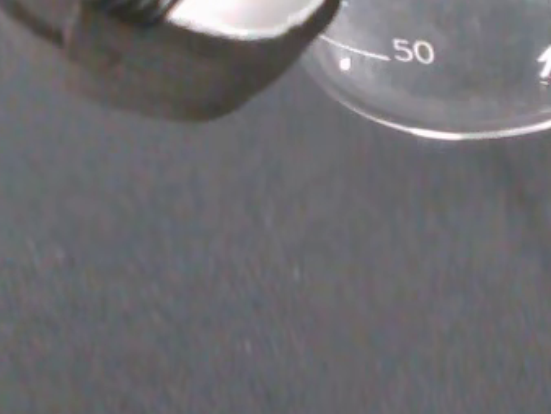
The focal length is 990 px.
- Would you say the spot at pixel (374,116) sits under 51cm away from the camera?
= Yes.
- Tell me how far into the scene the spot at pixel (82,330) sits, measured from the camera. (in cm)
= 22.6
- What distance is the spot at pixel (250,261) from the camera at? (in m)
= 0.234
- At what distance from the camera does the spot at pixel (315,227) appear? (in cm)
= 23.9
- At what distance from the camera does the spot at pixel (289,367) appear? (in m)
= 0.215
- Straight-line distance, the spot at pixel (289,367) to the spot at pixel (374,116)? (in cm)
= 7.8
